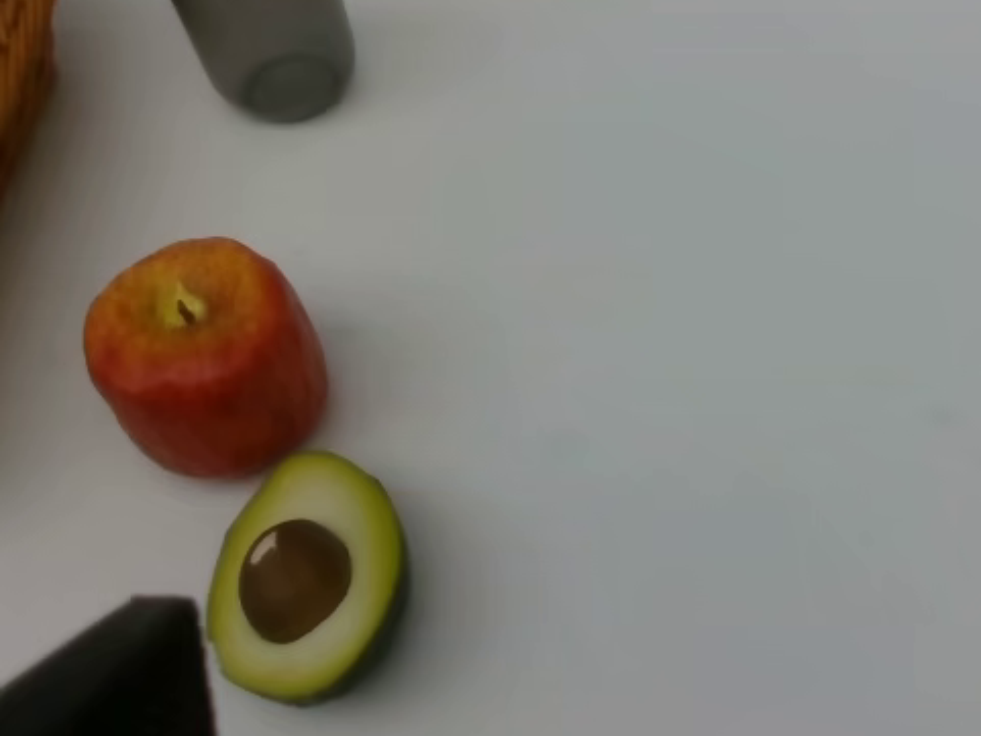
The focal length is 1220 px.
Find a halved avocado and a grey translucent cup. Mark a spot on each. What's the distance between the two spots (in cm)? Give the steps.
Halved avocado: pixel (306, 580), depth ≈ 36.7 cm
Grey translucent cup: pixel (251, 5), depth ≈ 50.4 cm
Difference in the image plane ≈ 21.6 cm
Depth difference = 50.4 - 36.7 = 13.7 cm
Total distance = √(difference in the image plane² + depth difference²) = √(21.6² + 13.7²) = 25.6 cm
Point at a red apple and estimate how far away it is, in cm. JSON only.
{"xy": [204, 355], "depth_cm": 39.4}
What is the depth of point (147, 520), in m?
0.436
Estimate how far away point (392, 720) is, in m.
0.390
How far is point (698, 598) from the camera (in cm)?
41.2
